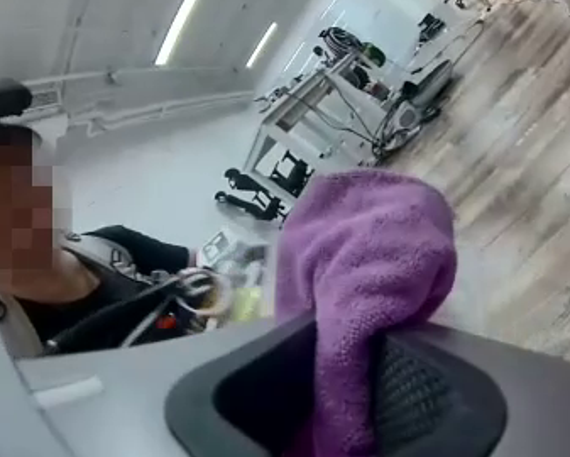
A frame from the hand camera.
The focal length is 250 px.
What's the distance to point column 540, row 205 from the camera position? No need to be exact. About 36 cm from the camera.
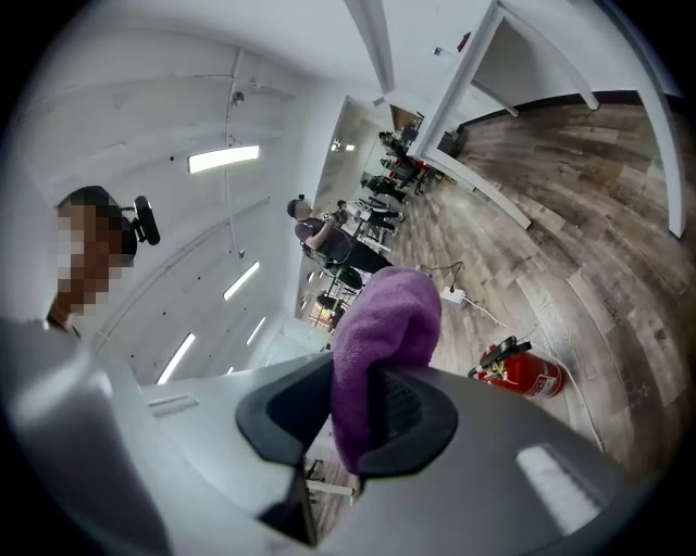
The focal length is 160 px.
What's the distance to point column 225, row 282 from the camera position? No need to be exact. About 381 cm from the camera.
